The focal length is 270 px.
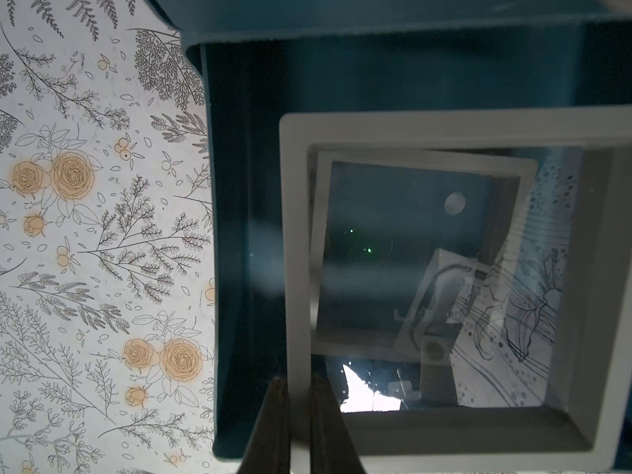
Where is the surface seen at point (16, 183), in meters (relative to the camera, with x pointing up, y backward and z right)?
(0.045, -0.216, -0.269)

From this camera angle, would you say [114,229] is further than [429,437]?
Yes

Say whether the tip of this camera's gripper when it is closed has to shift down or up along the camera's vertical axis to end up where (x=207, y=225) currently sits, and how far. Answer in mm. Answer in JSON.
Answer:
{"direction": "up", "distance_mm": 60}

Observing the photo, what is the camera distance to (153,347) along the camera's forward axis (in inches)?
9.18

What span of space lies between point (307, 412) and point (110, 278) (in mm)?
233

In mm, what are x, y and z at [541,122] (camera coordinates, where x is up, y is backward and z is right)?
(31, -82, 65)

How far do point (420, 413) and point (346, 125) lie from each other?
0.113m

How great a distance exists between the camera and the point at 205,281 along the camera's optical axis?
23.0cm

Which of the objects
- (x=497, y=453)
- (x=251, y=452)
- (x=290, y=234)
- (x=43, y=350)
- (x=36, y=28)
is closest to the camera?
(x=251, y=452)

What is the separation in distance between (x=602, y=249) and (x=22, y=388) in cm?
42.2

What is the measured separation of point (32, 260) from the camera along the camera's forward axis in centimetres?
22.2

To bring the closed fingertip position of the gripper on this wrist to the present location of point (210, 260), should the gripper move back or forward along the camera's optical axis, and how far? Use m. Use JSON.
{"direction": "forward", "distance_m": 0.134}

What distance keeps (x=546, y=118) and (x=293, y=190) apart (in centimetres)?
7.6

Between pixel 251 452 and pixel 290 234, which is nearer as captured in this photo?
pixel 251 452

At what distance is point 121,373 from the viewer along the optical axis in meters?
0.234

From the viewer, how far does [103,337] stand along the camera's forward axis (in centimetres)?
23.0

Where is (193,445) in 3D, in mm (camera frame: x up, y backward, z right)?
(-185, -242, -117)

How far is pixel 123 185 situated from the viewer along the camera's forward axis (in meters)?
0.221

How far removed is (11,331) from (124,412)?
12.8cm

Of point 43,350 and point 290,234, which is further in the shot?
point 43,350

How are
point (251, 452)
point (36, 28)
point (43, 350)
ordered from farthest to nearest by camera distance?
point (43, 350) > point (36, 28) > point (251, 452)

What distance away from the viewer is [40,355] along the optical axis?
0.229m

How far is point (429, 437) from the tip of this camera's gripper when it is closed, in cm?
5.7

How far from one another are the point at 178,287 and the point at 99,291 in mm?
74

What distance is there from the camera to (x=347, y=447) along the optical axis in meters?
0.063

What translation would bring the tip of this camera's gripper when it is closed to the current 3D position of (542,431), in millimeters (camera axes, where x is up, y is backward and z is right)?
(-22, -18, 98)

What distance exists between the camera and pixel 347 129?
81 mm
